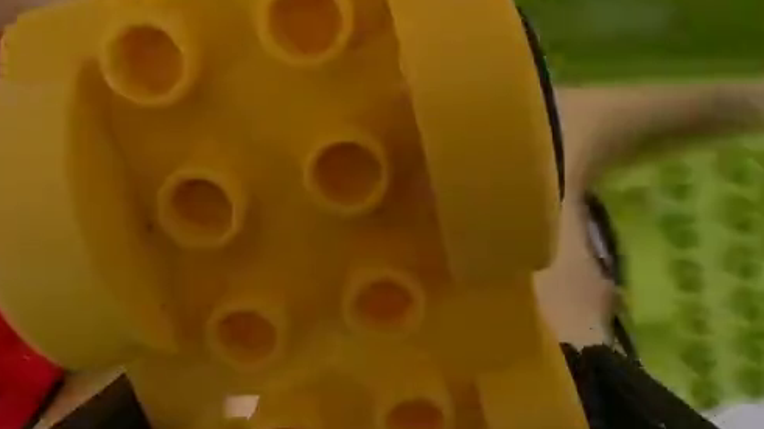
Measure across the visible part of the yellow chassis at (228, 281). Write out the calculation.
True size ~ 5.7 cm
Edges: (16, 330), (560, 207)
Size in the image = sqrt((560 - 16)**2 + (330 - 207)**2) = 558 px
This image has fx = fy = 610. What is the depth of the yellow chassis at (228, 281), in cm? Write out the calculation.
Distance = focal length * true size / size in the image = 610 * 5.7 / 558 = 6.2 cm
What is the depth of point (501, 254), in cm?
6.4
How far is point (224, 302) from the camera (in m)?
0.07
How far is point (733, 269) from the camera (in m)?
0.18
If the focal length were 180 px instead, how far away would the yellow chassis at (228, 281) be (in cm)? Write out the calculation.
Distance = focal length * true size / size in the image = 180 * 5.7 / 558 = 1.8 cm
